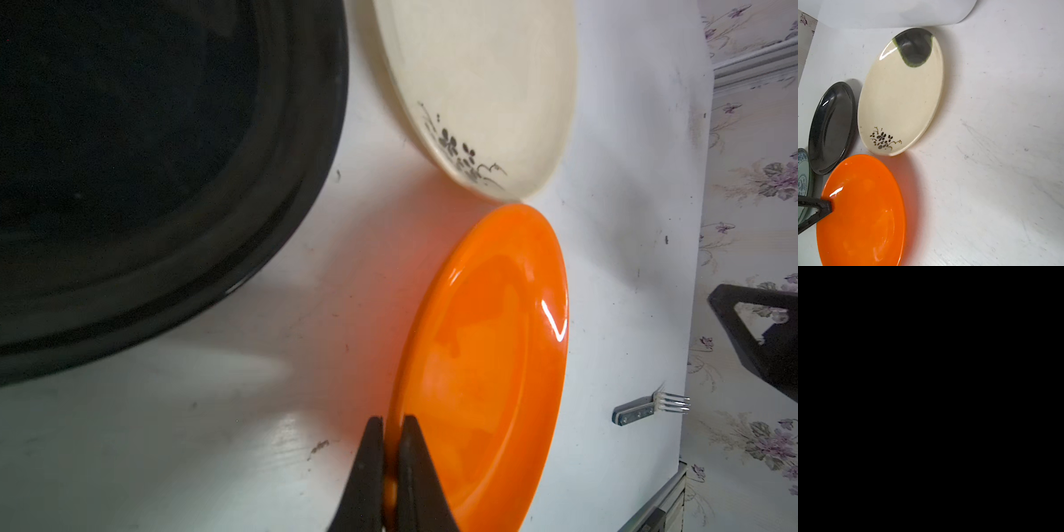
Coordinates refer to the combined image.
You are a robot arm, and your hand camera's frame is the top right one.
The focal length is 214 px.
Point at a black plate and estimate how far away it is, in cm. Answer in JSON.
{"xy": [832, 127], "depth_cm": 37.7}
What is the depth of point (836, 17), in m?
0.362
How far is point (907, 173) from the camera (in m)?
0.249
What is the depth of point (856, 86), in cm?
36.1
